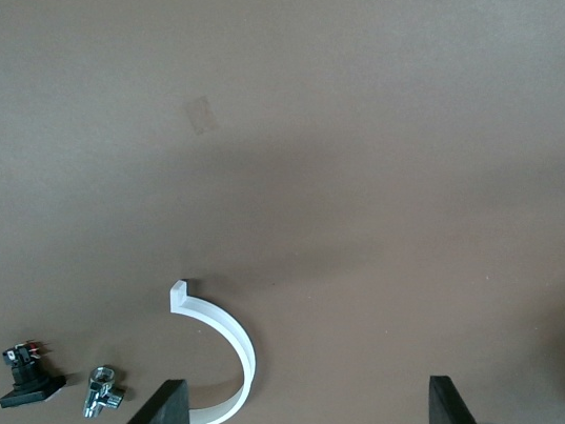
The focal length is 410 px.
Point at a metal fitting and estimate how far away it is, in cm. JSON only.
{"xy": [103, 389], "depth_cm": 44.5}
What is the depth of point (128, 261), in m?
0.41
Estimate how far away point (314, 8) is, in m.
0.33
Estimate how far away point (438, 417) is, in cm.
13.6
